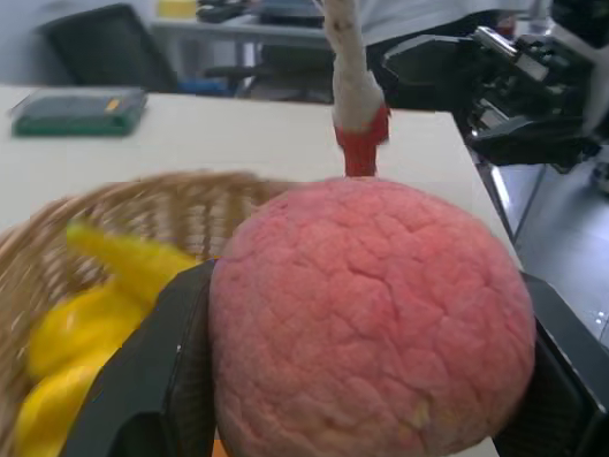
| depth at point (84,257) | 24.3 cm |
| distance from camera to the basket at (12,273) | 20.8 cm |
| the peach at (370,329) distance to camera | 6.1 cm |
| distance point (197,191) to the basket at (12,273) | 10.4 cm |
| point (197,191) or point (305,263) farther away | point (197,191) |
| point (484,410) depth | 6.2 cm |
| the peach at (370,329) to point (434,356) dist | 0.9 cm |
| depth at point (530,370) | 6.6 cm |
